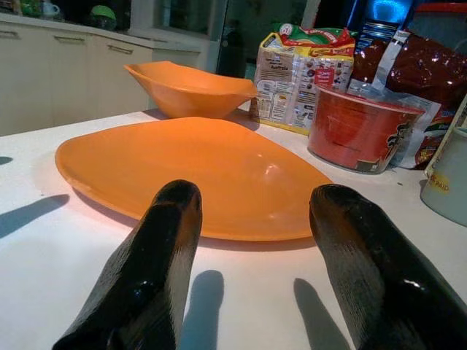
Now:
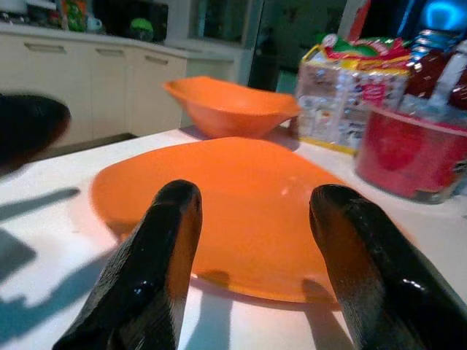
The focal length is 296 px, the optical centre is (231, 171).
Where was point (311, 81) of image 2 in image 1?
[269, 66]
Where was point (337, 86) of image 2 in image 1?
[292, 71]
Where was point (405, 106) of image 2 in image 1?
[352, 89]
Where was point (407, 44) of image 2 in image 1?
[355, 34]
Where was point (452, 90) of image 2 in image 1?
[389, 74]
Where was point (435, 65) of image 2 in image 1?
[377, 52]
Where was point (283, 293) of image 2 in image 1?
[231, 234]
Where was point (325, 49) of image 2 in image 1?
[280, 36]
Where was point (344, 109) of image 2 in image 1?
[299, 93]
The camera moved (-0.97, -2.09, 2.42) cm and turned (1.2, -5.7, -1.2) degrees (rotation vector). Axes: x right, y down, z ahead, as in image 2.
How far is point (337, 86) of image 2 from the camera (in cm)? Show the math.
Match in image 1: (292, 71)
Lens distortion: small
Corrected for the turn = (292, 71) rotated by (-1.2, 5.7, 1.2) degrees = (325, 77)
Parallax in x = 325 - 337 = -12 px
Pixels from centre = 325 - 231 = 94 px
Depth = (focal length × move right - pixels from centre × move ahead) / parallax = (296 × (-0.97) - 94 × 2.42) / (-12) = (-287.12 - 227.48) / (-12) = -514.6 / (-12) = 42.9 cm
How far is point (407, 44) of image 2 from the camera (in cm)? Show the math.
Match in image 1: (355, 34)
Lens distortion: small
Corrected for the turn = (355, 34) rotated by (-1.2, 5.7, 1.2) degrees = (393, 38)
Parallax in x = 393 - 407 = -14 px
Pixels from centre = 393 - 231 = 162 px
Depth = (focal length × move right - pixels from centre × move ahead) / parallax = (296 × (-0.97) - 162 × 2.42) / (-14) = (-287.12 - 392.04) / (-14) = -679.16 / (-14) = 48.5 cm
